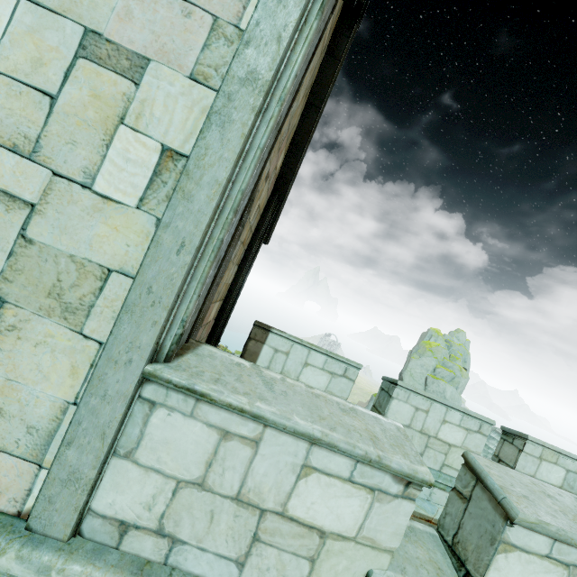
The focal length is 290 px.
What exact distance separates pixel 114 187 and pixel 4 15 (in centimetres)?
123

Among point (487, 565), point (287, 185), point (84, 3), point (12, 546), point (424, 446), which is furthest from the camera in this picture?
point (287, 185)

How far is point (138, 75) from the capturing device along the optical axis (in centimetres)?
189

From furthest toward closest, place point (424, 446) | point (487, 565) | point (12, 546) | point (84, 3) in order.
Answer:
point (424, 446), point (487, 565), point (84, 3), point (12, 546)

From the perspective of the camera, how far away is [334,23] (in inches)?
220

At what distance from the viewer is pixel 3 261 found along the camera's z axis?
1.84 m

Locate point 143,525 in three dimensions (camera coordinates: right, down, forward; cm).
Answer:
(-98, 161, 196)

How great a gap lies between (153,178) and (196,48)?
92 cm

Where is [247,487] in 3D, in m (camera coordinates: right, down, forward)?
(-0.28, 1.38, 2.00)

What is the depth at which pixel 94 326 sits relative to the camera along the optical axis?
1899 millimetres

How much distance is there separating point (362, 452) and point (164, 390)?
1.44 metres

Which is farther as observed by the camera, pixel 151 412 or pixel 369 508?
pixel 369 508

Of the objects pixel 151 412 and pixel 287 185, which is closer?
pixel 151 412

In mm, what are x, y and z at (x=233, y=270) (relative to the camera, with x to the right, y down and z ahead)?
(-1275, -411, 6742)

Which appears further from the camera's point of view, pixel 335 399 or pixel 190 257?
pixel 335 399

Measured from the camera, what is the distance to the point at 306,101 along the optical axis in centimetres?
636

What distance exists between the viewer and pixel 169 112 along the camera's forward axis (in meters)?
1.91

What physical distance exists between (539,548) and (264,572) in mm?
2076

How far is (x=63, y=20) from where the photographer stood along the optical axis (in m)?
1.85

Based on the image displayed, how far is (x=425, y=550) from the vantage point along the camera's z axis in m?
2.46

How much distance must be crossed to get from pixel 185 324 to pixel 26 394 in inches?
42.6

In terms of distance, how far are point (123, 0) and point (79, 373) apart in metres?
2.45

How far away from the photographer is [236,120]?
1892 millimetres
